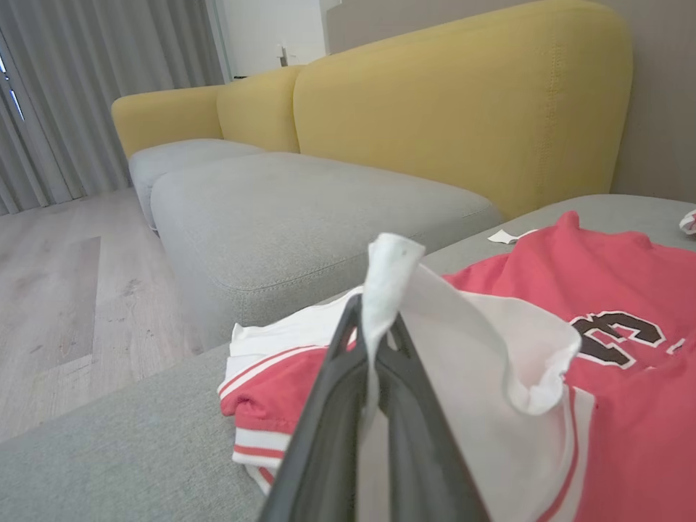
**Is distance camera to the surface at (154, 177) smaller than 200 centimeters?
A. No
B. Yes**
B. Yes

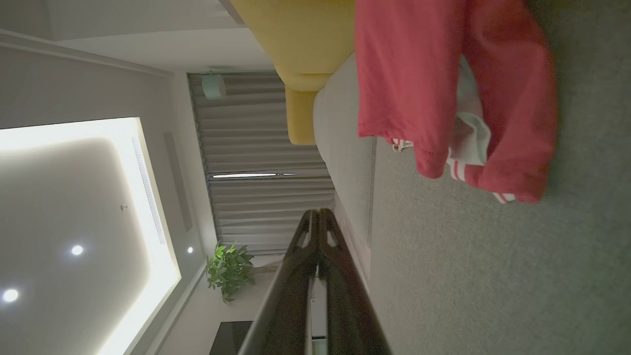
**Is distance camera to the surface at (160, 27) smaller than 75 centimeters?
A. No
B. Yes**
A. No

